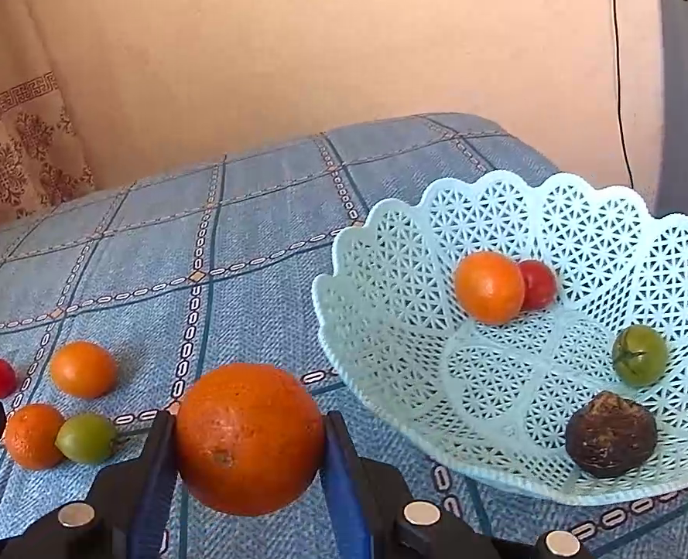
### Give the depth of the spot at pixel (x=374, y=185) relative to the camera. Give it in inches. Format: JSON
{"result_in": 15.6}

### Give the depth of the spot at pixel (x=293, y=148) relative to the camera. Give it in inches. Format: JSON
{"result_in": 21.4}

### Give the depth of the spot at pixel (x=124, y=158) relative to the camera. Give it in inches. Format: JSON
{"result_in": 44.6}

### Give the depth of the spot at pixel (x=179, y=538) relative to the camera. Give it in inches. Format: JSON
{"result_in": 7.0}

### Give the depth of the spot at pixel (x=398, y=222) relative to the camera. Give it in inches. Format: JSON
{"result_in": 10.4}

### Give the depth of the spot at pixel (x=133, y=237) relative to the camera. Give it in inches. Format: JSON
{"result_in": 16.5}

